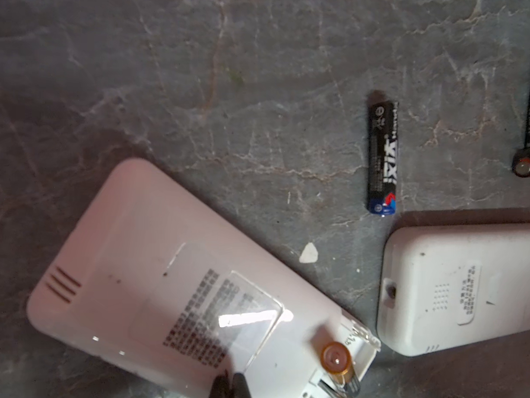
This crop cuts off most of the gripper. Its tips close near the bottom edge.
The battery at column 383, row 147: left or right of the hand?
right

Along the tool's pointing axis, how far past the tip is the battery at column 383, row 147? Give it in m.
0.056

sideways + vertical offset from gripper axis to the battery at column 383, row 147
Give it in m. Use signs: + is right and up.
[0.064, 0.061]

